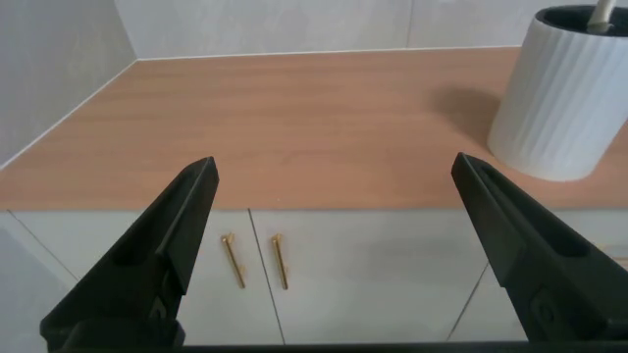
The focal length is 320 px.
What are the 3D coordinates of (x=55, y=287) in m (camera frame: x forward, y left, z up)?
(0.652, 0.532, -0.226)

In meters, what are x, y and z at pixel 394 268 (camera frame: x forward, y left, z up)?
(0.577, -0.148, -0.162)

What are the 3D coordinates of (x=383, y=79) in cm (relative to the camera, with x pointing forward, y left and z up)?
(73.4, -16.1, 22.8)

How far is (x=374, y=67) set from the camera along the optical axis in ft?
2.62

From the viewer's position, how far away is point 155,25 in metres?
0.88

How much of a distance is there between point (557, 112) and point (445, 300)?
1.422ft

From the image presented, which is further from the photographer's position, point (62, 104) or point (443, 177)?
point (62, 104)

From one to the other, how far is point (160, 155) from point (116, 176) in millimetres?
75

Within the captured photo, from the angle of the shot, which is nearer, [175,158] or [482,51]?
[175,158]

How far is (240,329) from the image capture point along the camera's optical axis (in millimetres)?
839

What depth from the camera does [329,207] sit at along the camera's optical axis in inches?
17.52

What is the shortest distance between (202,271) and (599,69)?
2.160 ft

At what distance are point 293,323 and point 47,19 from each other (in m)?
0.85

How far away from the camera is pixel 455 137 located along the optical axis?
542mm

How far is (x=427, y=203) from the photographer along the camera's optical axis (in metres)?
0.44

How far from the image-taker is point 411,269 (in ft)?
1.90

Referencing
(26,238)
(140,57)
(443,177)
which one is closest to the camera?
(443,177)

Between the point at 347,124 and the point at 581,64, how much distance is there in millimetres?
337

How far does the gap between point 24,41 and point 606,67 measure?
90.7 centimetres

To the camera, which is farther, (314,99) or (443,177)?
(314,99)

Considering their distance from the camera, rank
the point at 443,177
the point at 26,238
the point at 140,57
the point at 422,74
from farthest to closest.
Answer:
the point at 140,57 → the point at 422,74 → the point at 26,238 → the point at 443,177

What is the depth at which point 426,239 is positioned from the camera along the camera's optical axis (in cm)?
51.1

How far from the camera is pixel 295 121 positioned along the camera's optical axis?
0.61 meters
